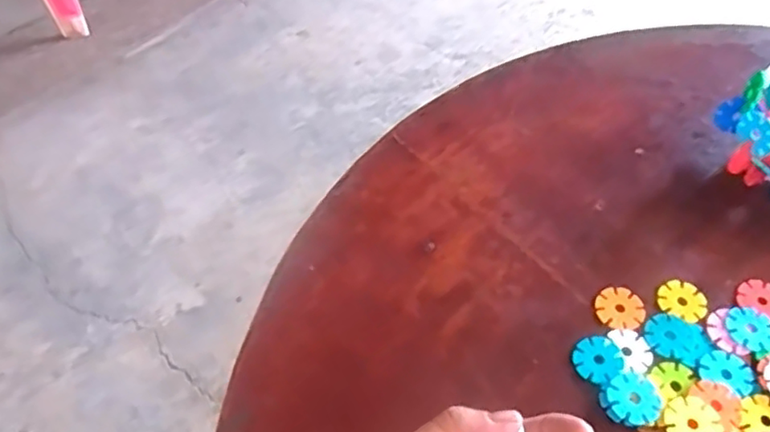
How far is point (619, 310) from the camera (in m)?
0.43
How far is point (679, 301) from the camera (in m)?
0.43
